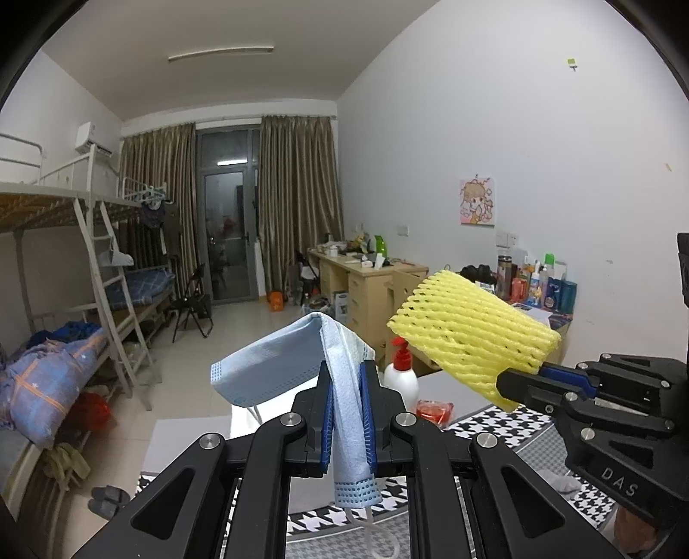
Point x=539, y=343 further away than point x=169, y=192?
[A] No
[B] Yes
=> A
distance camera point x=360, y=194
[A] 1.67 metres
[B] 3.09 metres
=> B
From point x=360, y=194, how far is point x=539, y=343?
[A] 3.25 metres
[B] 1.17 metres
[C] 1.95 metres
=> A
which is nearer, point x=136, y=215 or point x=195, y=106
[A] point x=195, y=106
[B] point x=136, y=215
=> B
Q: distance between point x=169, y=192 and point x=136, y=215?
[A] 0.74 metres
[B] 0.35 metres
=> A
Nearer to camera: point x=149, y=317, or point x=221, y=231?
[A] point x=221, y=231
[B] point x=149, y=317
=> B
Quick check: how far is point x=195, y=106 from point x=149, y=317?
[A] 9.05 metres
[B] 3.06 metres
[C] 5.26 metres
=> B
